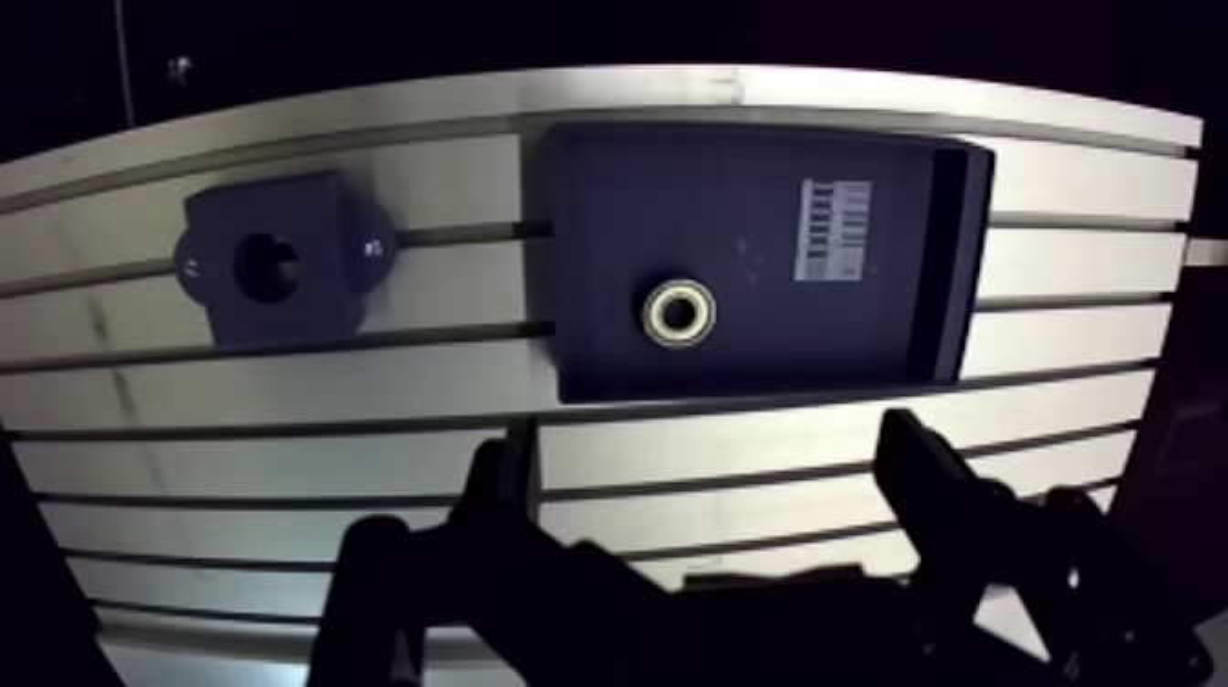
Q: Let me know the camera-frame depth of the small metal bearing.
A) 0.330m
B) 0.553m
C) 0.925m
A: A) 0.330m
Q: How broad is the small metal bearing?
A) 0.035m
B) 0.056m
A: A) 0.035m
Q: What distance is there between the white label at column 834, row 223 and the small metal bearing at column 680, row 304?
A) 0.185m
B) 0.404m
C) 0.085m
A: C) 0.085m
